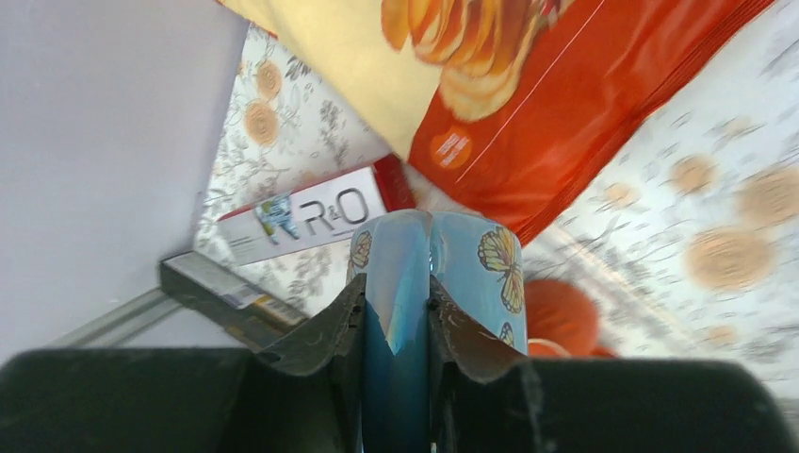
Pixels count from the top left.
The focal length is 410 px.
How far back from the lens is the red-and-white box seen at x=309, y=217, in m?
~0.314 m

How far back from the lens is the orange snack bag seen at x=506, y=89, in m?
~0.232 m

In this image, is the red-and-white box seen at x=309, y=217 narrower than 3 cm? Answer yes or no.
no

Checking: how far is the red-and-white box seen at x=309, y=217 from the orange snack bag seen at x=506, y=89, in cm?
~17.1 cm

